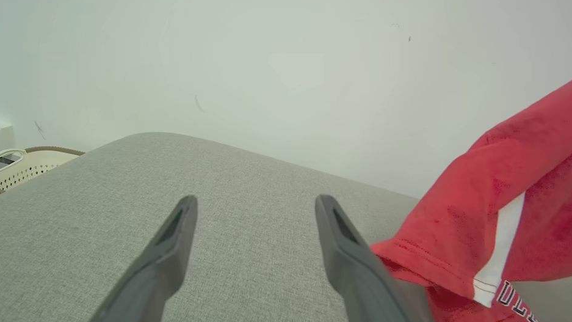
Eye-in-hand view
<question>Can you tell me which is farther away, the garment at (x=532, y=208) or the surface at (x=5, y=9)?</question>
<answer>That would be the surface at (x=5, y=9).</answer>
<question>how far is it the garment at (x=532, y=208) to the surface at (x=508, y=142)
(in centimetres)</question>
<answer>The distance is about 5.5 cm.</answer>
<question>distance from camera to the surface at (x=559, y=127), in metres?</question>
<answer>0.226 m or so.</answer>
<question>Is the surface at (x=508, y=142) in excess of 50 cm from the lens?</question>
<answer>No.</answer>
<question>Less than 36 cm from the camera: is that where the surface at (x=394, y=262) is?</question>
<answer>Yes.</answer>
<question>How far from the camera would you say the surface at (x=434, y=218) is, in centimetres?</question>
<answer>Roughly 23.7 cm from the viewpoint.</answer>
